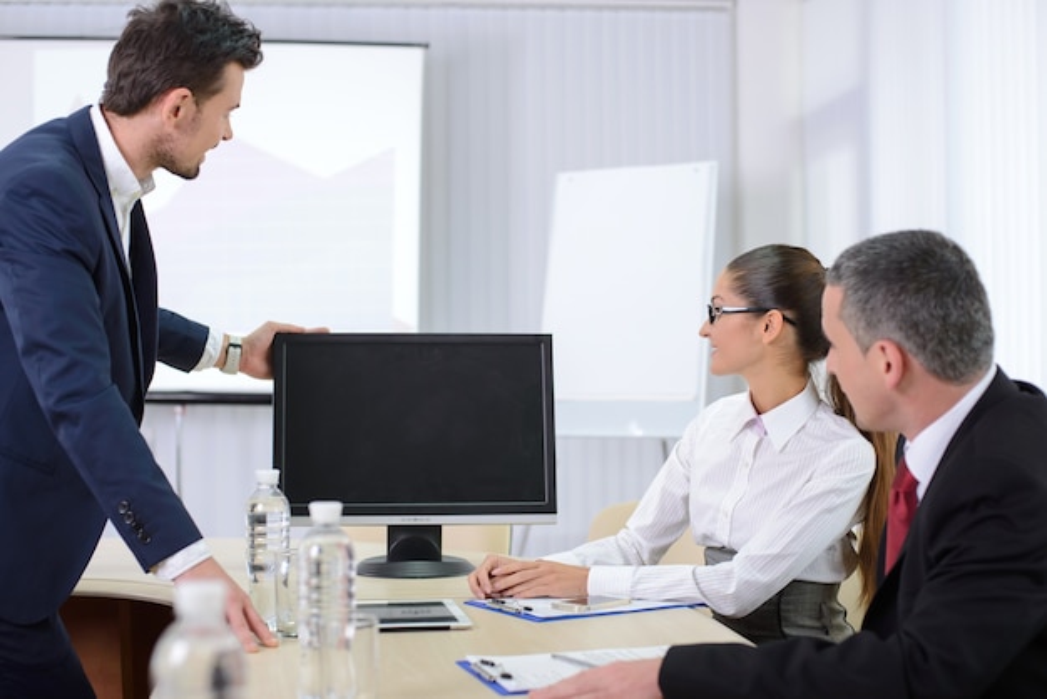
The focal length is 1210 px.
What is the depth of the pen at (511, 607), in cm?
203.0
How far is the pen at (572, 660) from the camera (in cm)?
164.5
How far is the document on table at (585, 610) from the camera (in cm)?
202.1
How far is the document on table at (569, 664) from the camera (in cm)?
162.2
